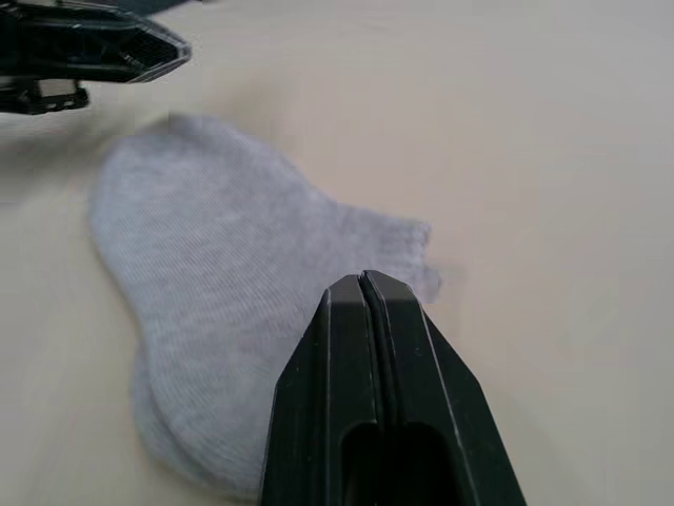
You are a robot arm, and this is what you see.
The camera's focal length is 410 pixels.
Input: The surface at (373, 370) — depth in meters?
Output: 0.063 meters.
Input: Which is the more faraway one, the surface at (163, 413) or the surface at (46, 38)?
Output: The surface at (46, 38).
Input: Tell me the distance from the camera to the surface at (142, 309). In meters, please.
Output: 0.114 meters.
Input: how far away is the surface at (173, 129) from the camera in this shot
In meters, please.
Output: 0.187 meters.
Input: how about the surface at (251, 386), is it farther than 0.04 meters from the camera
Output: Yes.
